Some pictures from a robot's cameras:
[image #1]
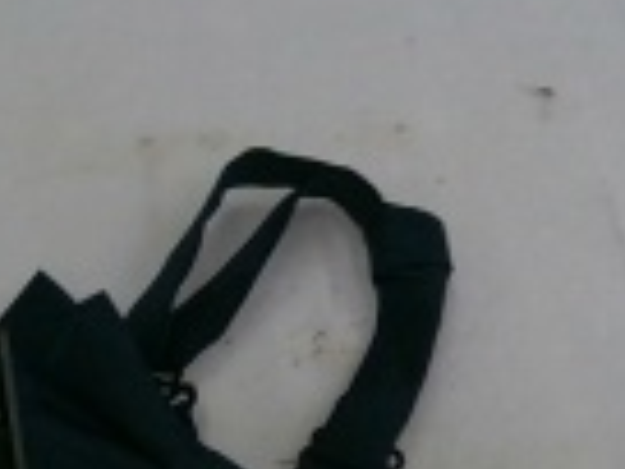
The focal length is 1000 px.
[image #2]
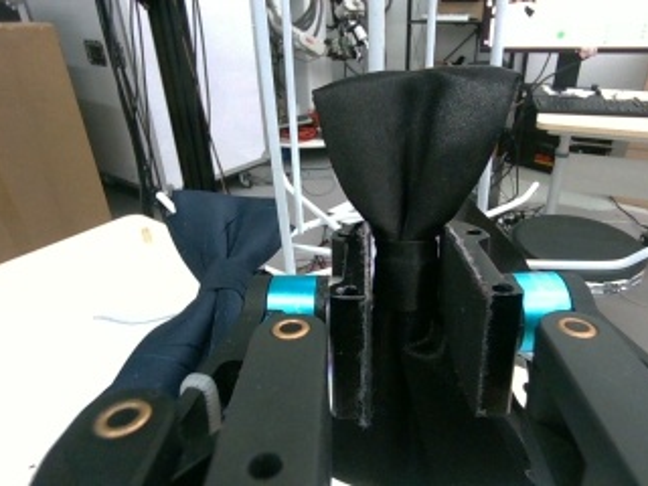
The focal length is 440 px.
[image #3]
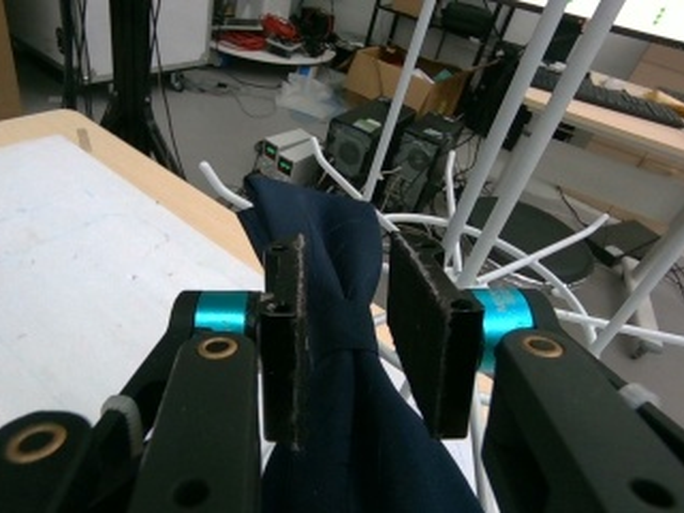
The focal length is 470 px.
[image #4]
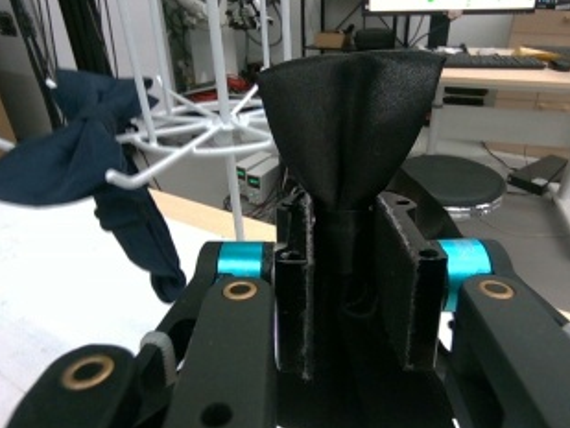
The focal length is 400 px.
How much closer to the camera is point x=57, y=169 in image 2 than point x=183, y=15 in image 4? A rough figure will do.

87 centimeters

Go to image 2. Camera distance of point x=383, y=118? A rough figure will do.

~9 centimeters

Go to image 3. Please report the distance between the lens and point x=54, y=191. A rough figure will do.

~47 centimeters

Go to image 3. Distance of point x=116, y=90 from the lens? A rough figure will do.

~131 centimeters

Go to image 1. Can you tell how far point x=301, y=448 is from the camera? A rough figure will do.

~22 centimeters

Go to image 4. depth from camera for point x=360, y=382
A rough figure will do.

~9 centimeters

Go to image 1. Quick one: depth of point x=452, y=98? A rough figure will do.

~30 centimeters

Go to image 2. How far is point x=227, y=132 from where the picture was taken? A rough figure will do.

~252 centimeters

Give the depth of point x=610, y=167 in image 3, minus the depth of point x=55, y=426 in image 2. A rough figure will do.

127 centimeters

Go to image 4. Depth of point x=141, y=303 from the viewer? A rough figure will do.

~39 centimeters

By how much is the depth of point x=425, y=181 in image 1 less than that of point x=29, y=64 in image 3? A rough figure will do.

181 centimeters

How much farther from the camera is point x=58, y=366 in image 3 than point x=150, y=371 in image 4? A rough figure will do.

26 centimeters

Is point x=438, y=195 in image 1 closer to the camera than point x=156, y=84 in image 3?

yep

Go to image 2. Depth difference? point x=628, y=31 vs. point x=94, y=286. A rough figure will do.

~71 centimeters

